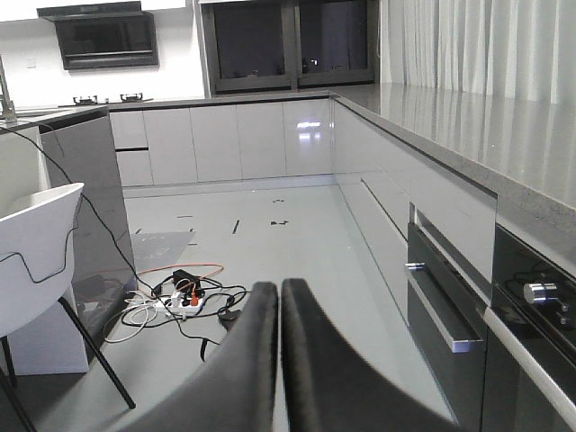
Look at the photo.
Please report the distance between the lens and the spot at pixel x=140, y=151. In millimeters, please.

3934

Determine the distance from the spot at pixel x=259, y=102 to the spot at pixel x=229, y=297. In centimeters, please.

210.3

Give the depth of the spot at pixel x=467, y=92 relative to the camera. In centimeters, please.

248.5

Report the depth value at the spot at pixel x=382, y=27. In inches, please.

167.3

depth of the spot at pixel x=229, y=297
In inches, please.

83.9

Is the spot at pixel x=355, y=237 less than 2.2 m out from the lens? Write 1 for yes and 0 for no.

0

